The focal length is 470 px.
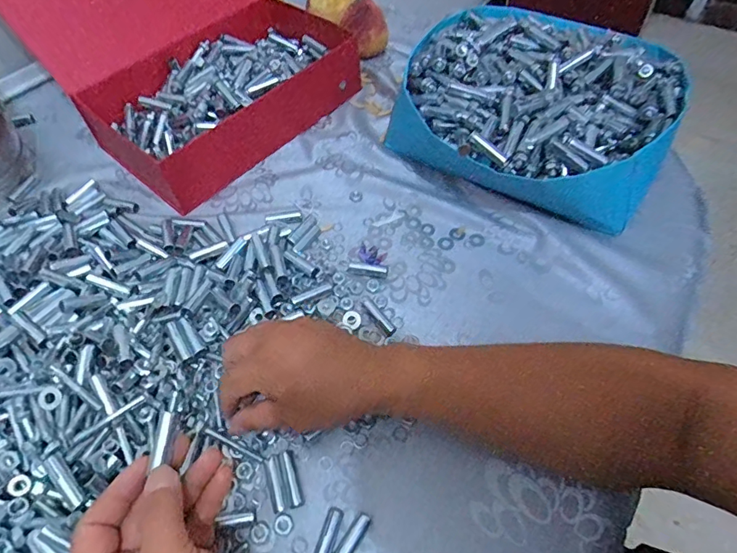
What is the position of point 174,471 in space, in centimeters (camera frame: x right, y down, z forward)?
(-11.9, 11.9, 29.3)

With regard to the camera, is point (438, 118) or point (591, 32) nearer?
point (438, 118)

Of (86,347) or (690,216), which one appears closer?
(86,347)

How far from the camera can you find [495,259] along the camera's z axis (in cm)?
47.9

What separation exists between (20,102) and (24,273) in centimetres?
34.3

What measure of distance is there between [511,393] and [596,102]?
0.32 metres

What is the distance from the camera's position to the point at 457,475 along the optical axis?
0.36 m

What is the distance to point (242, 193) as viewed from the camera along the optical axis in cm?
54.0

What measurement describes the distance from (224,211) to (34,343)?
21.6 centimetres

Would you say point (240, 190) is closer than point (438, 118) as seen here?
No

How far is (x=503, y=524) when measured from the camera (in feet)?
1.14

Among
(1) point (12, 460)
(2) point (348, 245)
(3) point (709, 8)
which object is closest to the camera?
(1) point (12, 460)

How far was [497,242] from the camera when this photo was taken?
0.49 meters

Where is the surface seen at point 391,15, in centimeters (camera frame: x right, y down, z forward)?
(3.6, -41.4, 74.1)

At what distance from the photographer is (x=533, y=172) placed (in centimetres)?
43.9

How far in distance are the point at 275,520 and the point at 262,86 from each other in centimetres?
45.2

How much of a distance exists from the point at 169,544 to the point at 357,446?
15.9 centimetres

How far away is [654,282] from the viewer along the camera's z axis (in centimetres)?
45.5

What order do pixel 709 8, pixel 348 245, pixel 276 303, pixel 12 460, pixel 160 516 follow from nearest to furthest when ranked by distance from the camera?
1. pixel 160 516
2. pixel 12 460
3. pixel 276 303
4. pixel 348 245
5. pixel 709 8

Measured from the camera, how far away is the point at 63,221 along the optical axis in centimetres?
50.8

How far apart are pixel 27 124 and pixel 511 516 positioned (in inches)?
28.23

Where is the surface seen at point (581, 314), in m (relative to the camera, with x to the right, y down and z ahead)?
(0.197, 0.035, 0.443)

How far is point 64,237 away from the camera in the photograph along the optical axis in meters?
0.48
